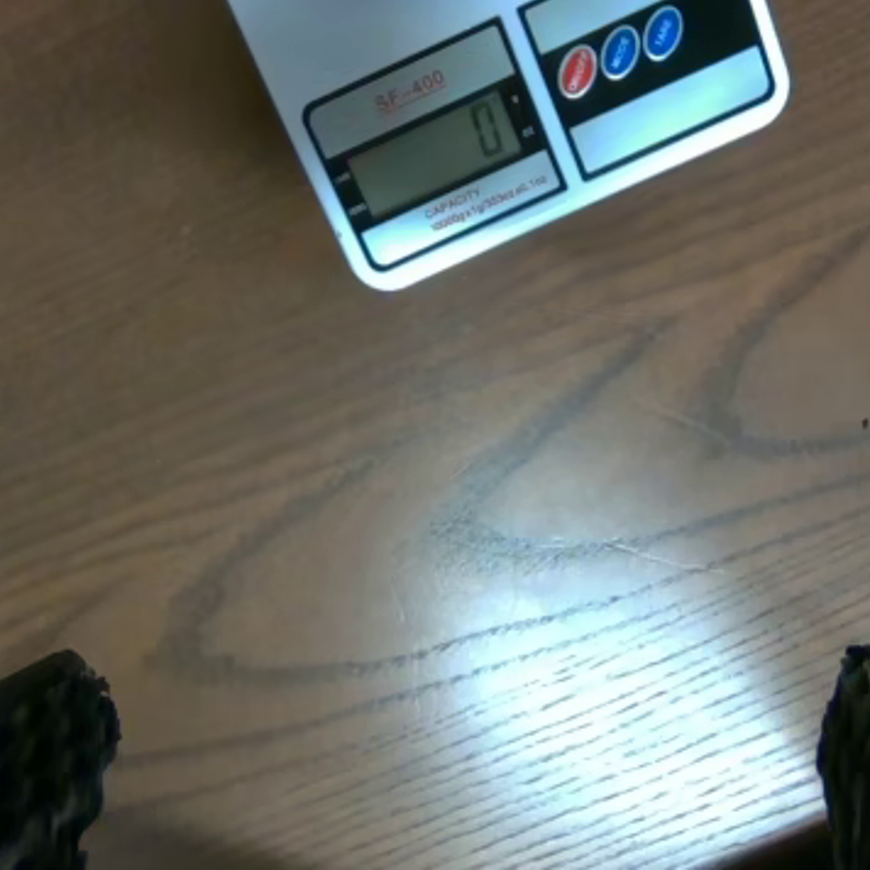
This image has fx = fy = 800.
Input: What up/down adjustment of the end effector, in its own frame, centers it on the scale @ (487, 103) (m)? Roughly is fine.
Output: Up by 0.06 metres
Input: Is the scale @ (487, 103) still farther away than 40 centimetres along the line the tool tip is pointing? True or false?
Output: False
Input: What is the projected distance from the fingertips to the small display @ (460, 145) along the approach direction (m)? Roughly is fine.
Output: 0.19 metres
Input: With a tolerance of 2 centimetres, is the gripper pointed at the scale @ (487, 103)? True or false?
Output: False
